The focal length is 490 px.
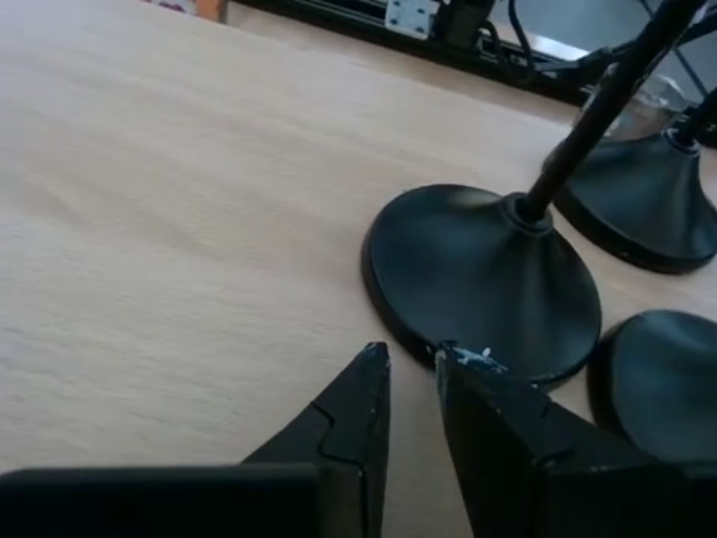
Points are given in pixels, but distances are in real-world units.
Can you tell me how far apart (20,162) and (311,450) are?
11.0cm

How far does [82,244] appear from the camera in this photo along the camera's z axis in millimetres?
110

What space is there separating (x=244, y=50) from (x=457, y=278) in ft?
0.388

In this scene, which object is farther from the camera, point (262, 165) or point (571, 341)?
point (262, 165)

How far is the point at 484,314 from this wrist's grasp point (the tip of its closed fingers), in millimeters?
22

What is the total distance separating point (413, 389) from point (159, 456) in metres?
0.052

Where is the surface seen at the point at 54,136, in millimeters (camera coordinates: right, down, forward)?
(-81, -35, 129)

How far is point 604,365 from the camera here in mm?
117

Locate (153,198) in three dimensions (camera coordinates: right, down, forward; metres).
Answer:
(-0.052, -0.018, 0.123)

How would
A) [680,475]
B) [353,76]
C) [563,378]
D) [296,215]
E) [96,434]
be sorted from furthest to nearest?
1. [353,76]
2. [296,215]
3. [563,378]
4. [96,434]
5. [680,475]

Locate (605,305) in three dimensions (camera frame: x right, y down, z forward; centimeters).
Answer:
(7.1, 1.0, 13.7)

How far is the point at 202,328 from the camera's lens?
0.103 metres

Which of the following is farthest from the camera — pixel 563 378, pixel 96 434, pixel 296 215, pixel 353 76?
pixel 353 76

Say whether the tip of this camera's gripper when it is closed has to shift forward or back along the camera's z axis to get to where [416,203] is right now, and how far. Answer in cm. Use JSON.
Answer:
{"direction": "forward", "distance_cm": 2.4}

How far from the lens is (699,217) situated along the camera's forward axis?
15.9cm

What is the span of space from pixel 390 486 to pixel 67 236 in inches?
3.52

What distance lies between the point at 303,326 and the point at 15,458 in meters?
0.057

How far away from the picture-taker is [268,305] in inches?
4.35

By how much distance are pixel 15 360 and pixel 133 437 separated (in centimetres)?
2.7

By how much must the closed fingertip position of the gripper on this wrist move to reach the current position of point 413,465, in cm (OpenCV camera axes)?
(0.0, 1.9, -1.3)

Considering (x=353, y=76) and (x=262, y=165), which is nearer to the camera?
(x=262, y=165)

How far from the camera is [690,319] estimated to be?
0.418 ft

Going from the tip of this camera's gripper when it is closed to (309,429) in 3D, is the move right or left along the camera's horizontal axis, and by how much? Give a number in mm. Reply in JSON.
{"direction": "left", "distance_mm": 18}

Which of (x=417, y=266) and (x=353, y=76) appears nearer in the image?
(x=417, y=266)

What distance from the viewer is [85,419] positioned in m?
0.086

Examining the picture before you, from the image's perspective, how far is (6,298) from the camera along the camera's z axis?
9.7 cm

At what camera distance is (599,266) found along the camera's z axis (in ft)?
0.490
